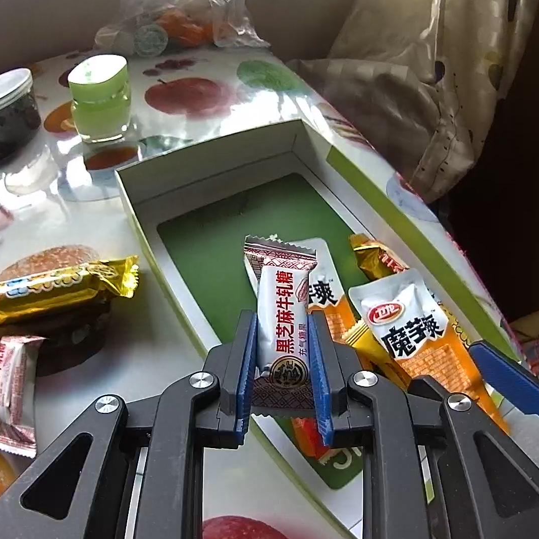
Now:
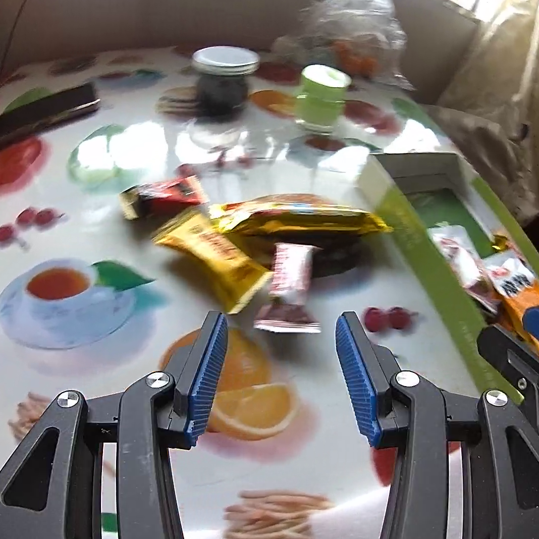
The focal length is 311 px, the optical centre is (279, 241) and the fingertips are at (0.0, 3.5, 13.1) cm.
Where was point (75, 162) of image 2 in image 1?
out of view
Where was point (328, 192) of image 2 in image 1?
[93, 233]
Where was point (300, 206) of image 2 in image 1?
[18, 284]
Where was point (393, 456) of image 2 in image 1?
out of view
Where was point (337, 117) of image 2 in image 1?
[131, 114]
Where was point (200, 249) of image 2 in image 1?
out of view
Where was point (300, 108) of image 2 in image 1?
[75, 119]
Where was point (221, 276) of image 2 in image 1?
out of view
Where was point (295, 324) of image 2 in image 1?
[16, 442]
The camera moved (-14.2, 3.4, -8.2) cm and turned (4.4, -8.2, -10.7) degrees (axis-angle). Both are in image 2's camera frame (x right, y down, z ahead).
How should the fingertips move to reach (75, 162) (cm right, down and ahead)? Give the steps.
Same point in image 1: out of view, so can't triangulate
Depth ≈ 23.7 cm
Right of the camera ≈ -18.9 cm
Down from the camera ≈ -7.4 cm
Offset = (right, down, depth) − fingertips = (-18.9, -7.4, 23.7) − (0.0, 3.5, 13.1) = (-18.9, -10.9, 10.6) cm
If I closed now, would that point be between the fingertips? no
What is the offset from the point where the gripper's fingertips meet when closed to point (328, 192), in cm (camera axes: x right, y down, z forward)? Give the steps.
Same point in image 1: (93, 233)
Lens distortion: too large to triangulate
Depth ≈ 27.3 cm
Right of the camera = (x − centre x) × depth ÷ focal length = (328 − 279) × 27.3 ÷ 311 = 4.3 cm
Down from the camera = (y − centre y) × depth ÷ focal length = (192 − 241) × 27.3 ÷ 311 = -4.3 cm
Offset = (right, down, depth) − fingertips = (4.3, -4.3, 27.3) − (0.0, 3.5, 13.1) = (4.3, -7.8, 14.2) cm
If I closed now, would that point be between the fingertips? no
